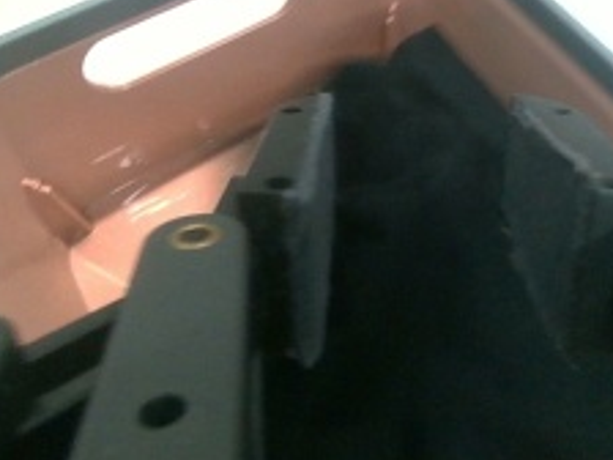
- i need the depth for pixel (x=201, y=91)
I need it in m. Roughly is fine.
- 0.25 m
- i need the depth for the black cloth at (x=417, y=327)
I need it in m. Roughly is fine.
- 0.21 m
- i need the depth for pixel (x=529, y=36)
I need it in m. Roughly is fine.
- 0.19 m
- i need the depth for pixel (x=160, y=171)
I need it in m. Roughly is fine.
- 0.26 m
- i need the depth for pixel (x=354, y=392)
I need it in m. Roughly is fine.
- 0.20 m
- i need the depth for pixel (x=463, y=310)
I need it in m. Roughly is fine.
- 0.21 m
